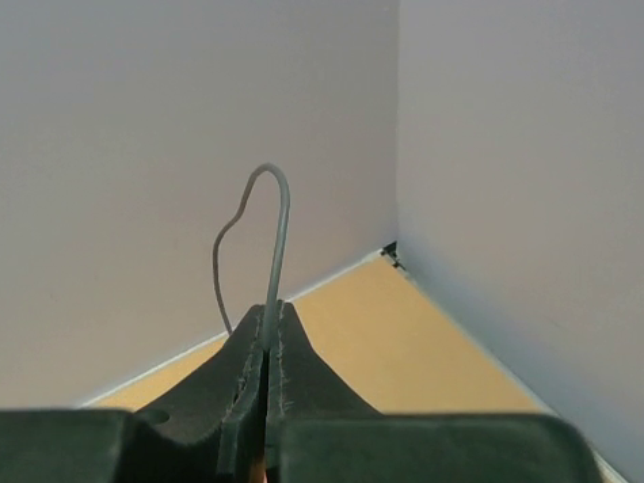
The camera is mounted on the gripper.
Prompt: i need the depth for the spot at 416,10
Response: 53.9 centimeters

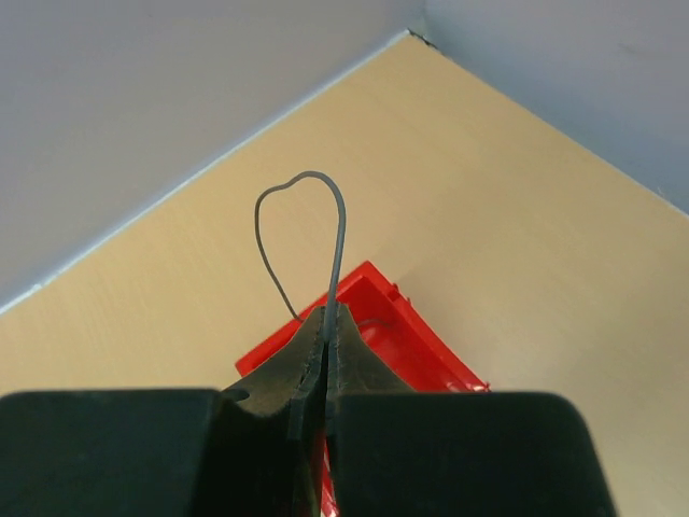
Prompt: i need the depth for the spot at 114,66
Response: 36.2 centimeters

